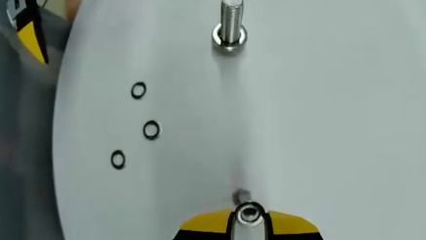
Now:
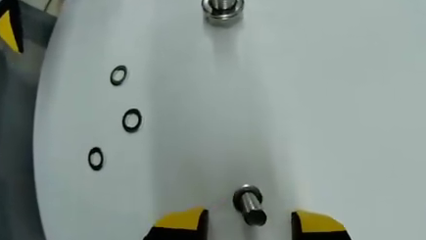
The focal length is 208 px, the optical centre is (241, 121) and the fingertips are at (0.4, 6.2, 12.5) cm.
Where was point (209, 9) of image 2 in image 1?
[217, 40]
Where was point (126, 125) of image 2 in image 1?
[146, 134]
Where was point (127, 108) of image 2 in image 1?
[147, 119]
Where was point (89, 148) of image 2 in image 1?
[112, 150]
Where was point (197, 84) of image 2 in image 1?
[205, 104]
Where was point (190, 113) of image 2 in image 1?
[199, 127]
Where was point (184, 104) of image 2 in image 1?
[194, 120]
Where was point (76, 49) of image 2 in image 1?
[95, 59]
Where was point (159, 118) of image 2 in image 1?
[172, 129]
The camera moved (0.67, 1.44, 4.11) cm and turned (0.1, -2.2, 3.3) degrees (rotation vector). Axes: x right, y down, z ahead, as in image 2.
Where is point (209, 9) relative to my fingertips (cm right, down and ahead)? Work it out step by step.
In image 1: (217, 40)
Lens distortion: too large to triangulate
Depth by eye ≈ 15.3 cm
Right of the camera ≈ -2.7 cm
Down from the camera ≈ -9.3 cm
From the fingertips = (right, down, depth) − fingertips = (-2.7, -9.3, 15.3) − (0.4, 6.2, 12.5) = (-3.1, -15.5, 2.8) cm
Is that point where the fingertips would close? no
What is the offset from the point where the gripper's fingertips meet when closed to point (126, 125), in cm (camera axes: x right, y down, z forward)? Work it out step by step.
In image 1: (146, 134)
Lens distortion: too large to triangulate
Depth by eye ≈ 14.5 cm
Right of the camera ≈ -9.0 cm
Down from the camera ≈ 0.3 cm
From the fingertips = (right, down, depth) − fingertips = (-9.0, 0.3, 14.5) − (0.4, 6.2, 12.5) = (-9.4, -5.9, 2.0) cm
Is that point where the fingertips would close? no
